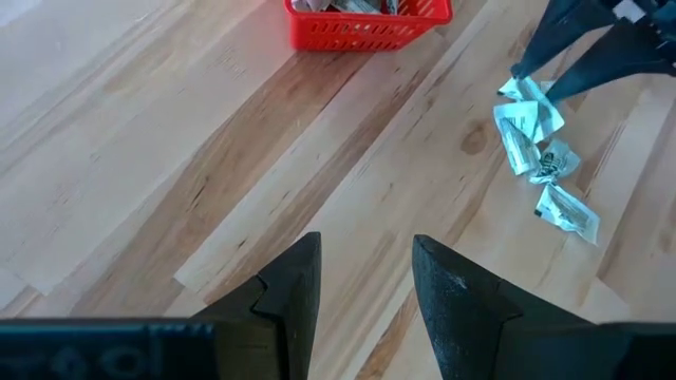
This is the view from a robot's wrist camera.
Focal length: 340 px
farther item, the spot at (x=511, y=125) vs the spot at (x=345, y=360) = The spot at (x=511, y=125).
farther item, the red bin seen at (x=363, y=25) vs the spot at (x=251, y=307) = The red bin seen at (x=363, y=25).
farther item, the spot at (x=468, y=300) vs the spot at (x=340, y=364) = The spot at (x=340, y=364).
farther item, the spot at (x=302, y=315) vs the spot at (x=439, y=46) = The spot at (x=439, y=46).
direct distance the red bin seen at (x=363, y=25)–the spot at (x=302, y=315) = 19.7 cm.
